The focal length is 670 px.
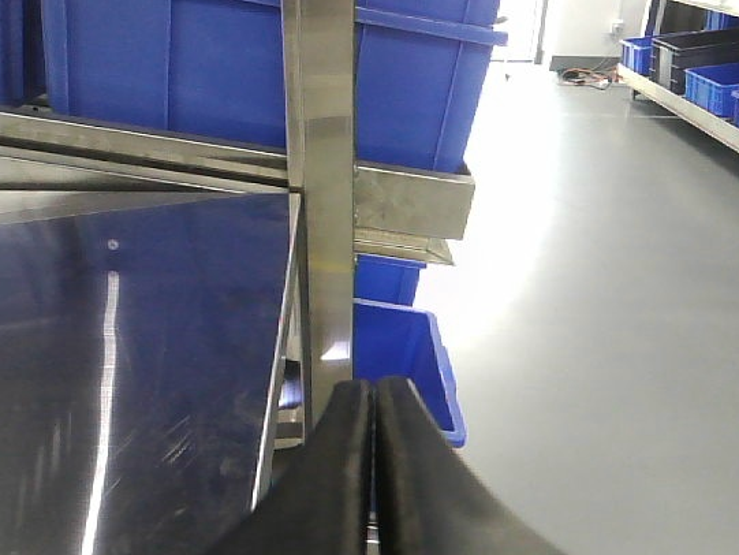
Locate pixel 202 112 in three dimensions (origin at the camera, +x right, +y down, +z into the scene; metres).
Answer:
(-0.177, -0.175, 0.718)

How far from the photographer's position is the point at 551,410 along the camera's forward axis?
5.298ft

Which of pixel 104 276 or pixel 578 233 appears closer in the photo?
pixel 104 276

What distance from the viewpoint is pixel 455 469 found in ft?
0.287

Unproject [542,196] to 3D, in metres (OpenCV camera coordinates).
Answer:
(0.744, -0.350, 2.897)

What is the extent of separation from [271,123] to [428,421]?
0.661 meters

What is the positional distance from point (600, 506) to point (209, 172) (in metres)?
1.058

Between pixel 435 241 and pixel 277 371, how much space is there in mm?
404

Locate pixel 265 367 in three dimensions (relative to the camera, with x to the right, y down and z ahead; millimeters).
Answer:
(-62, 53, 404)

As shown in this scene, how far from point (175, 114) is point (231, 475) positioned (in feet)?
1.626

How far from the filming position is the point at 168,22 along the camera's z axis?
67.4 cm

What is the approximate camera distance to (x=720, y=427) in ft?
5.152

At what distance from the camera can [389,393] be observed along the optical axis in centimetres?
11.0

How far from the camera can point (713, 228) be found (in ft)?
8.518

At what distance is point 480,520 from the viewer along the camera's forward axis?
7.5 centimetres

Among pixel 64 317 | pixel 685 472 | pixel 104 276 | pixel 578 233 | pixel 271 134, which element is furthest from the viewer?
pixel 578 233

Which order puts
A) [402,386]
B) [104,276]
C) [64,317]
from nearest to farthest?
[402,386]
[64,317]
[104,276]

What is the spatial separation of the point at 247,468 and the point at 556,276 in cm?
202.0

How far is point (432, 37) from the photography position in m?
0.686

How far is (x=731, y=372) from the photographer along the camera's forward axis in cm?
176.3

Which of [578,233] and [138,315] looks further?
[578,233]

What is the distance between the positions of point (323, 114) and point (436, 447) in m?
0.560
